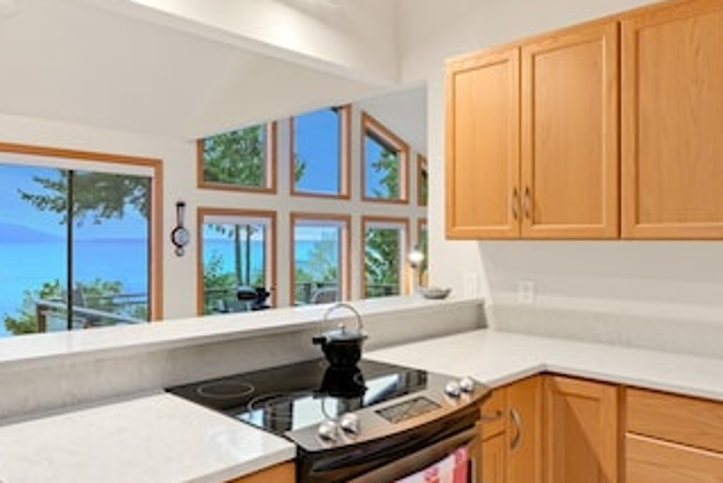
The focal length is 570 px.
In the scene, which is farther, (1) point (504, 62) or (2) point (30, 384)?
(1) point (504, 62)

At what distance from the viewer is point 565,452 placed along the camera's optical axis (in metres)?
2.28

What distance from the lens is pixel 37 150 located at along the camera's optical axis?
4633 mm

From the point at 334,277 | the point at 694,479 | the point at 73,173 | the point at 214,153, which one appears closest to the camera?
the point at 694,479

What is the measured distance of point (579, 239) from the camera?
2.59m

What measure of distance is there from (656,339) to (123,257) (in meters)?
4.86

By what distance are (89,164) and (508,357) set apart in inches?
170

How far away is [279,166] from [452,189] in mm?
4394

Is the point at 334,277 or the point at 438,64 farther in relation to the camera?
the point at 334,277

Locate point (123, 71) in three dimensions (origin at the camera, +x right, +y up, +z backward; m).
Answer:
(-2.02, 1.43, -4.51)

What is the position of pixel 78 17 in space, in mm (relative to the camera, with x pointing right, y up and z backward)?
(-2049, 1611, -3808)

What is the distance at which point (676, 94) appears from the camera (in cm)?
233

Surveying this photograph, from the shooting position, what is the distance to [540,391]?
7.60 ft

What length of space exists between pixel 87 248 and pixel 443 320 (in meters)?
3.98

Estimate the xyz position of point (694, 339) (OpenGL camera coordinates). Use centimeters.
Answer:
(137, -41, -257)

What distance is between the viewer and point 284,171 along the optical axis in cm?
708

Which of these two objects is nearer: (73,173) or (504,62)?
(504,62)

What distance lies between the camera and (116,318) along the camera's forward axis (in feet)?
18.6

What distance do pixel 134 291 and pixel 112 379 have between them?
4.36 meters

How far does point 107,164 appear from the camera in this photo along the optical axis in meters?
5.22

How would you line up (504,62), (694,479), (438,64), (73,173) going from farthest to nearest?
(73,173)
(438,64)
(504,62)
(694,479)

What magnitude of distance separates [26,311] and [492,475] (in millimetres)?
4932

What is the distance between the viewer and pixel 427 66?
3468mm
